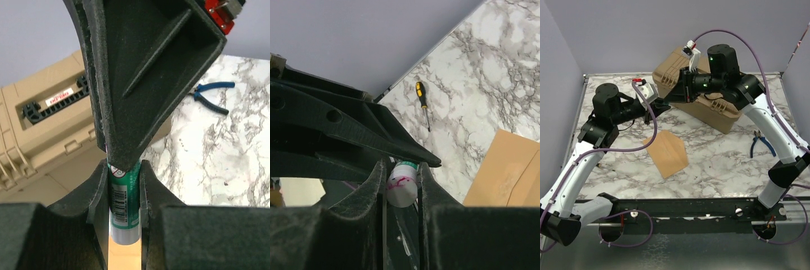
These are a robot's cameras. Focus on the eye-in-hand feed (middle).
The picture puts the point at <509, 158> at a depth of 46.5 cm.
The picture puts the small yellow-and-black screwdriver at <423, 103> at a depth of 63.3 cm.
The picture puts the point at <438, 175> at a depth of 55.8 cm.
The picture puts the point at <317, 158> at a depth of 15.1 cm.
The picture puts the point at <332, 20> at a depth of 55.7 cm.
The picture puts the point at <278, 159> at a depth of 14.1 cm.
